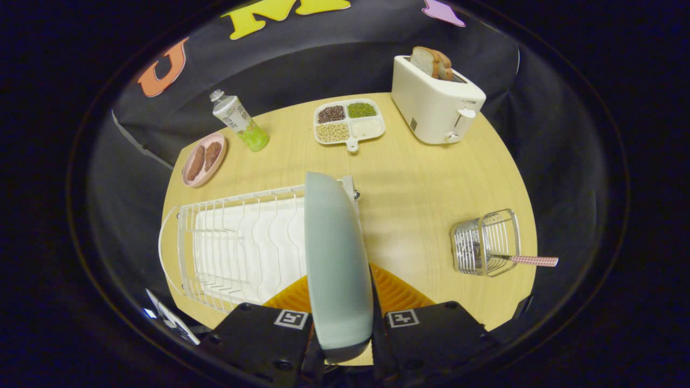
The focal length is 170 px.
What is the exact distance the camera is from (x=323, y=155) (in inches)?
14.59

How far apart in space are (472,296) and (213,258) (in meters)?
0.59

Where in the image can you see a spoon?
[531,260]

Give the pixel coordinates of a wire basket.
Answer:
[485, 242]

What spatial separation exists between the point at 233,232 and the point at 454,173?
0.51m

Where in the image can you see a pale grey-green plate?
(335, 258)

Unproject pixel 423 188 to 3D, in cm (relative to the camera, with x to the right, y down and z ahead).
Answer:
(14.8, -2.3, 32.5)

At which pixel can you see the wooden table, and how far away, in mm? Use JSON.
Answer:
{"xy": [420, 188], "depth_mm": 326}

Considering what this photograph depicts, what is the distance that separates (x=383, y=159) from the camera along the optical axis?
1.168 feet

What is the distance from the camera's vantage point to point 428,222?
0.978 feet

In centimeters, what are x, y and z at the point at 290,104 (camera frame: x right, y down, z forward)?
(-21.0, -38.1, 50.0)

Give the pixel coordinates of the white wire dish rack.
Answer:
(237, 244)

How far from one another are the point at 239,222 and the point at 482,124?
737 mm

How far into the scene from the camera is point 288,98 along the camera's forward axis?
46.9cm

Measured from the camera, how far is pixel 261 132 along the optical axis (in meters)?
0.36

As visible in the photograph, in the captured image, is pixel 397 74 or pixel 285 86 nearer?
pixel 397 74

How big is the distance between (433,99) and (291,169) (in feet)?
1.07

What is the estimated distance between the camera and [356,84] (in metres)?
0.45

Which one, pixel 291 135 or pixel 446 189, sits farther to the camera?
pixel 291 135

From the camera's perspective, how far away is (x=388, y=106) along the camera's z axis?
0.41m

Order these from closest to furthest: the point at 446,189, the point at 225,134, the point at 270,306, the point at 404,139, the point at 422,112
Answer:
the point at 270,306 < the point at 422,112 < the point at 446,189 < the point at 404,139 < the point at 225,134

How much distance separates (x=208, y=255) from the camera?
0.30 metres
